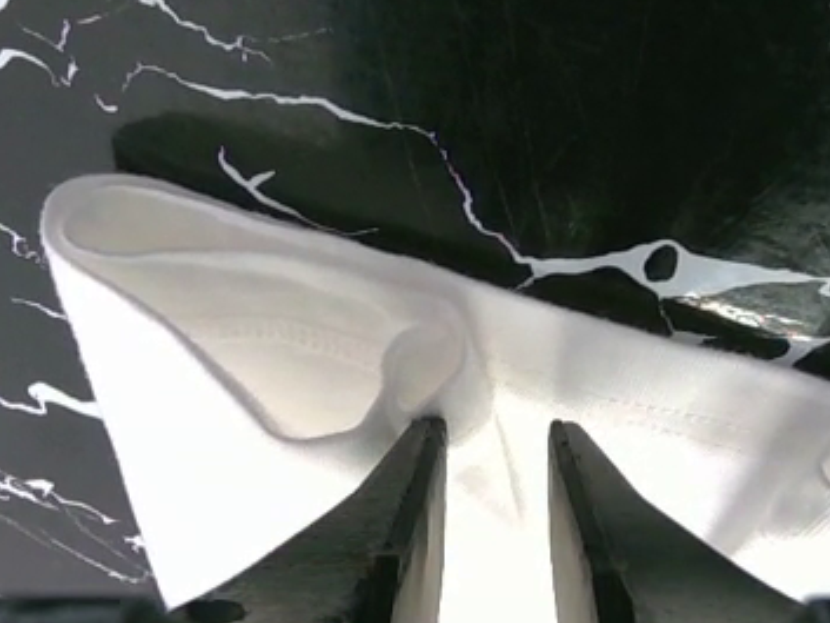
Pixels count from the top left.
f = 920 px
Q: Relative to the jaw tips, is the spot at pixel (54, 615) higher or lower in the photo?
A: Lower
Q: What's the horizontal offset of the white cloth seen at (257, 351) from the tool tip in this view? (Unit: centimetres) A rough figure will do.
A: Left by 4 cm
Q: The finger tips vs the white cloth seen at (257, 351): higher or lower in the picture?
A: Lower
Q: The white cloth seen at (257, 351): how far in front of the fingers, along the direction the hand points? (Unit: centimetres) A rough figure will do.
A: 2 cm
